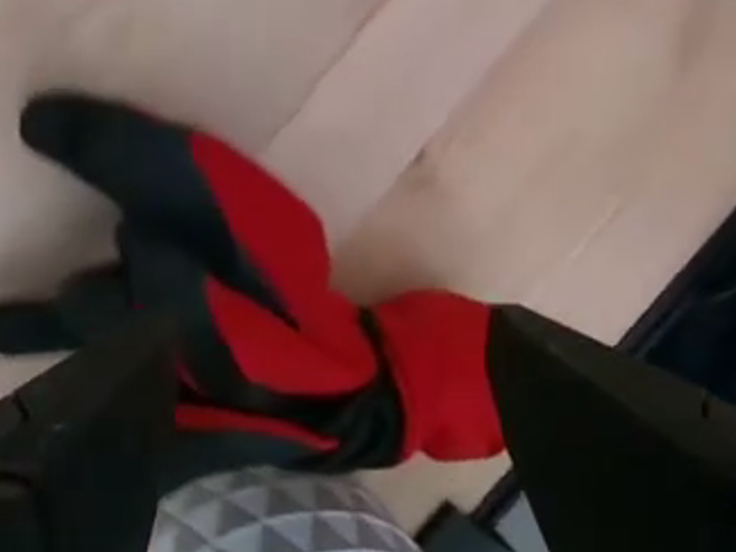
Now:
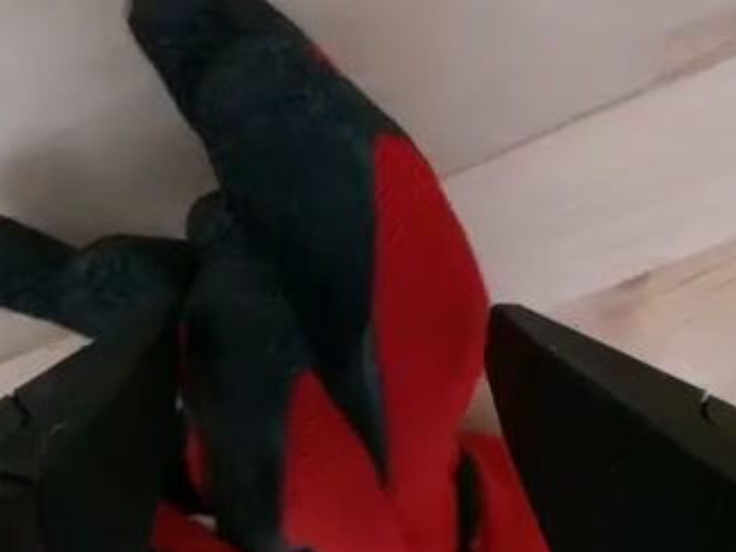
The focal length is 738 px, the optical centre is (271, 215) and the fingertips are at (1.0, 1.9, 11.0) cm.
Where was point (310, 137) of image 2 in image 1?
[157, 162]
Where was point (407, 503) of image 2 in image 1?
[322, 338]
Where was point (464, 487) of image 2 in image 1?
[367, 325]
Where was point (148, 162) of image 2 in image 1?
[75, 219]
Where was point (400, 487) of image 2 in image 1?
[311, 329]
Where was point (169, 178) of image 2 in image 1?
[93, 223]
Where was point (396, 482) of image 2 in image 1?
[306, 327]
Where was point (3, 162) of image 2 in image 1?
out of view
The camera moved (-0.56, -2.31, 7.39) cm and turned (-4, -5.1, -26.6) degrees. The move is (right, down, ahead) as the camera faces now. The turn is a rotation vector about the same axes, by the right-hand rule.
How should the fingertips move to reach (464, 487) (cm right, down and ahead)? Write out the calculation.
Match in image 1: (367, 325)
Lens distortion: small
With the camera's turn undone = (367, 325) rotated by (4, 5.1, 26.6) degrees = (383, 322)
Disparity in y = 322 − 487 = -165 px
Pixels from centre = 322 − 215 = 107 px
Depth = (focal length × move down − pixels from centre × move ahead) / disparity = (738 × (-2.31) − 107 × 7.39) / (-165) = (-1704.78 − 790.73) / (-165) = -2495.51 / (-165) = 15.1 cm
Right of the camera = (x − centre x) × depth / focal length = (464 − 271) × 15.1 / 738 = 3.9 cm
Down from the camera = (y − centre y) × depth / focal length = (487 − 215) × 15.1 / 738 = 5.6 cm
Offset = (right, down, depth) − fingertips = (3.9, 5.6, 15.1) − (1.0, 1.9, 11.0) = (2.9, 3.7, 4.1) cm
If I closed now, would that point be between the fingertips? no
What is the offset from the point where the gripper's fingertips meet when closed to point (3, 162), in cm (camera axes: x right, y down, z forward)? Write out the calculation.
Match in image 1: out of view, so can't triangulate
Estimated depth ≈ 14.2 cm
Right of the camera = (x − centre x) × depth / focal length = (3 − 271) × 14.2 / 738 = -5.2 cm
Down from the camera = (y − centre y) × depth / focal length = (162 − 215) × 14.2 / 738 = -1.0 cm
Offset = (right, down, depth) − fingertips = (-5.2, -1.0, 14.2) − (1.0, 1.9, 11.0) = (-6.2, -2.9, 3.2) cm
If I closed now, would that point be between the fingertips? no
